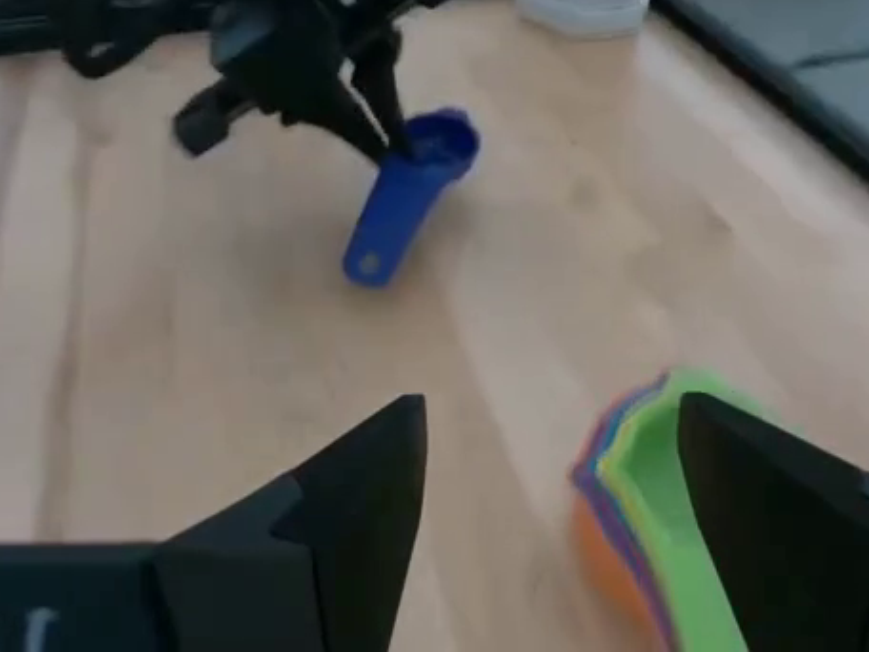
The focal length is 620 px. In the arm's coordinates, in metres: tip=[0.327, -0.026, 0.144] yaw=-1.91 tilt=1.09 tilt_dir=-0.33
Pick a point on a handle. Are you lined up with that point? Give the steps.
Handle: pixel (376, 243)
Where the gripper would land, going straight down: (523, 645)
Error right in the picture ≈ -0.074 m
Error up in the picture ≈ 0.188 m
Picture right, in the arm's axes = (cos(yaw), sin(yaw)) = (cos(-1.91), sin(-1.91)) = (-0.333, -0.943)
Picture up, in the arm's axes = (-sin(yaw), cos(yaw)) = (0.943, -0.333)
Move = error right × picture right + error up × picture up = -0.074 × (-0.333, -0.943) + 0.188 × (0.943, -0.333) = (0.202, 0.007) m
New position = tip + move = (0.327, -0.026) + (0.202, 0.007) = (0.529, -0.019) m
Length of the move = √(0.202² + 0.007²) = 0.202 m
Lined up (within 0.02 m)? 0.202 ≥ 0.02, so no
